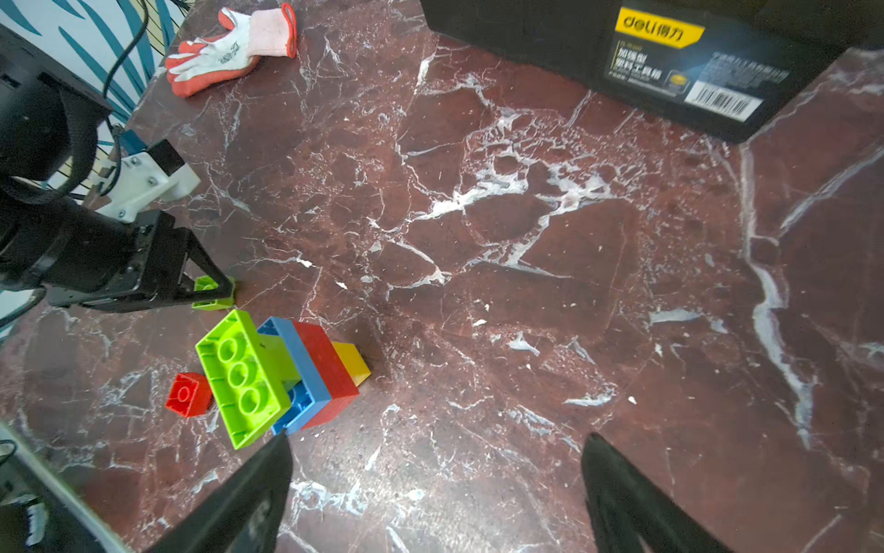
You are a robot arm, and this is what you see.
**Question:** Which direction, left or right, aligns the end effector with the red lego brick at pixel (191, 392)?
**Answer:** left

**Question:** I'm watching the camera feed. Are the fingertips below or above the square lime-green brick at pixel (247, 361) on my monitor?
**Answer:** below

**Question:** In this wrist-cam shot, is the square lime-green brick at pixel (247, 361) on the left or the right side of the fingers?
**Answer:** left

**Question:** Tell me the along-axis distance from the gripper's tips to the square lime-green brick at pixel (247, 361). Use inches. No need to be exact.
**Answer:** 3

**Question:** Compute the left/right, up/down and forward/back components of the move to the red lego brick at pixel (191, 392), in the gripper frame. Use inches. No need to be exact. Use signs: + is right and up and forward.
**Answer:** [-10, -6, 6]

